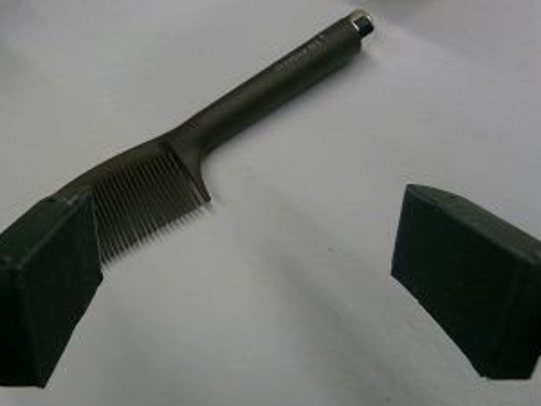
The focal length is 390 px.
Which side of the handle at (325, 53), left or right from the camera's view, can a gripper come in from sideways with no risk of bumping the comb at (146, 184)? Right
To move the comb toward the middle of the image, do I slide it right or left? Right
Scanning upward from the bottom edge of the image, which of the handle or the comb do you hit first? The comb
